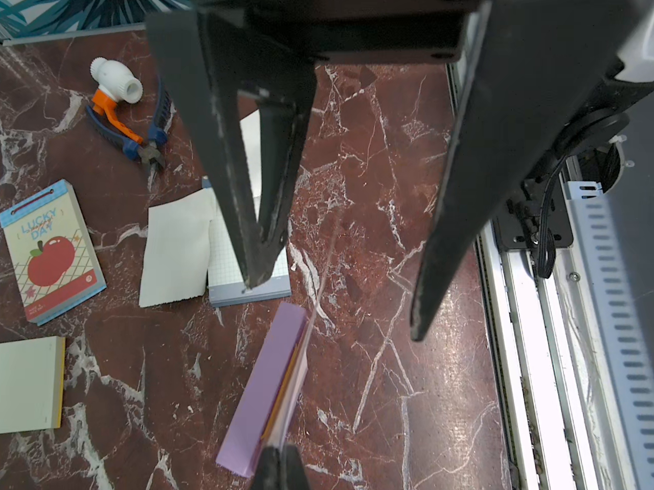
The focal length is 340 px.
### How far does the surface at x=265, y=473 sit from the surface at x=422, y=125?
437 millimeters.

### Is the surface at x=210, y=486 or the surface at x=422, y=125 the nearer one?
The surface at x=210, y=486.

### Depth to the surface at x=265, y=473, please.
77 millimeters.

### What's the length of the vector from the surface at x=194, y=488 to the surface at x=212, y=100?
363 millimeters.

### Which of the two, the surface at x=212, y=100 or the surface at x=131, y=80, is further from the camera?
The surface at x=131, y=80.

### How far off is the surface at x=172, y=238 from whoever took this picture?
385 millimeters.

### For this image, determine the depth of the surface at x=194, y=488.
316 millimeters.

